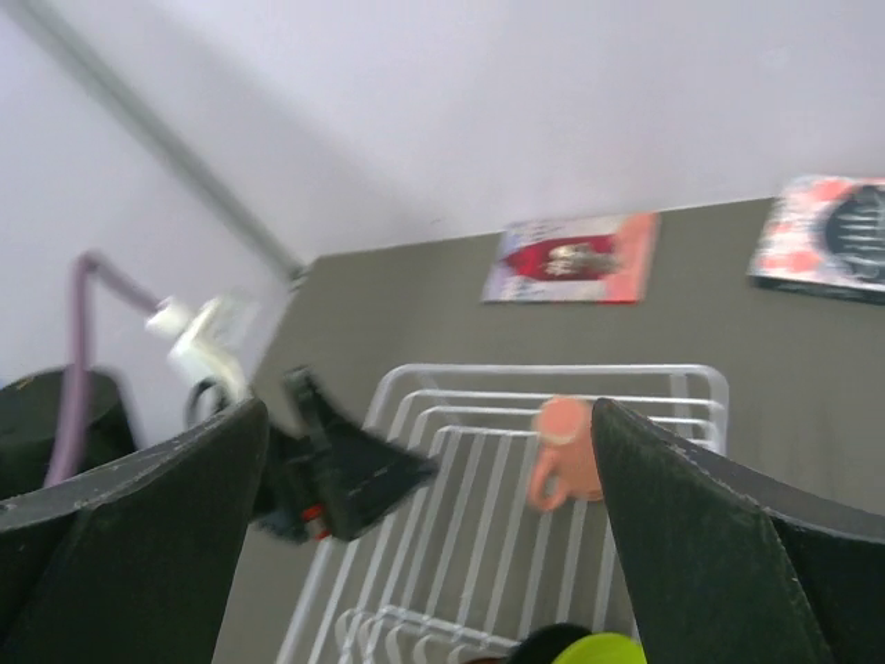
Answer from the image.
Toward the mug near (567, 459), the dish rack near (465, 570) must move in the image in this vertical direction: up.
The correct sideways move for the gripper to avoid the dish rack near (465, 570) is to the left.
